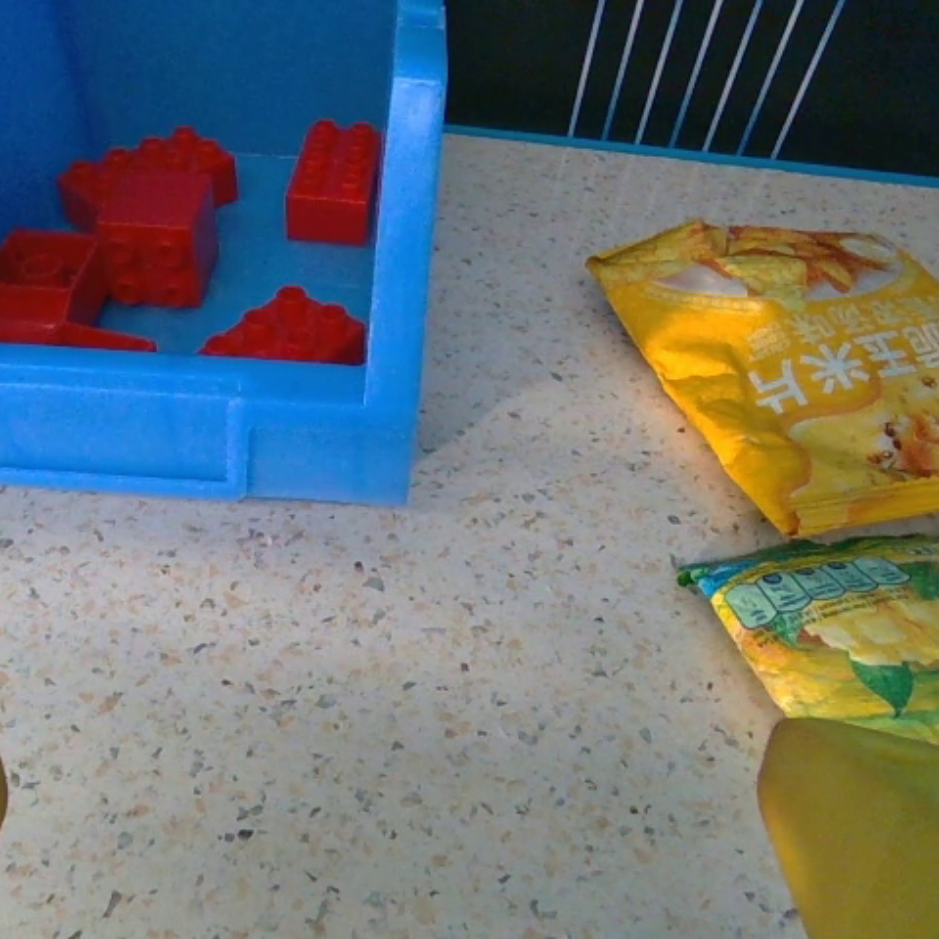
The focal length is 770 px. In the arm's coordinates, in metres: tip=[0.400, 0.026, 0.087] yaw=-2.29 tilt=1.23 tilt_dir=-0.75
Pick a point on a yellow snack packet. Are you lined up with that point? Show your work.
Yellow snack packet: pixel (828, 366)
Spot straight below the gripper: (353, 929)
Gap right in the image ≈ 0.145 m
Gap up in the image ≈ 0.148 m
Image right, in the arm's axes = (cos(yaw), sin(yaw)) = (cos(-2.29), sin(-2.29)) = (-0.659, -0.752)
Image up, in the arm's axes = (-sin(yaw), cos(yaw)) = (0.752, -0.659)
Move = gap right × image right + gap up × image up = 0.145 × (-0.659, -0.752) + 0.148 × (0.752, -0.659) = (0.016, -0.207) m
Goal = tip + move = (0.400, 0.026) + (0.016, -0.207) = (0.416, -0.181) m
Length of the move = √(0.016² + (-0.207)²) = 0.208 m
Lined up (within 0.02 m)? 0.208 ≥ 0.02, so no
